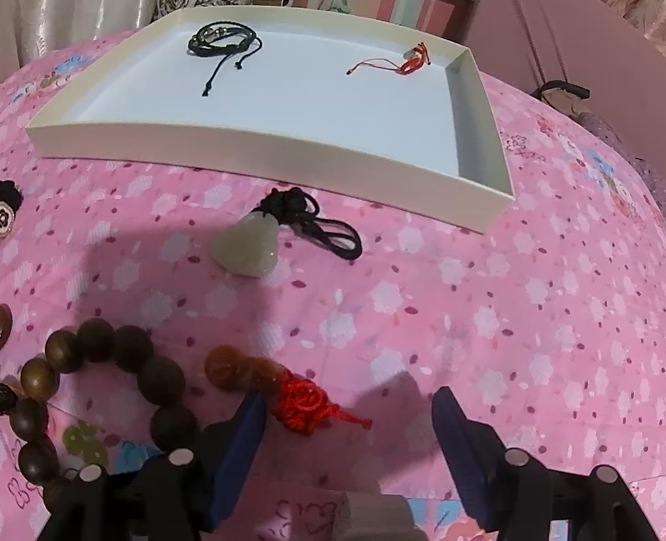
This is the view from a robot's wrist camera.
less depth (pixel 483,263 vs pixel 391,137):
pixel 483,263
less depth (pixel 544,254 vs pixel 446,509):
pixel 446,509
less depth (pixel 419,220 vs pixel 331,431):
pixel 331,431
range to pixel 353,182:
6.6 in
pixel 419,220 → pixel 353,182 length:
1.7 in
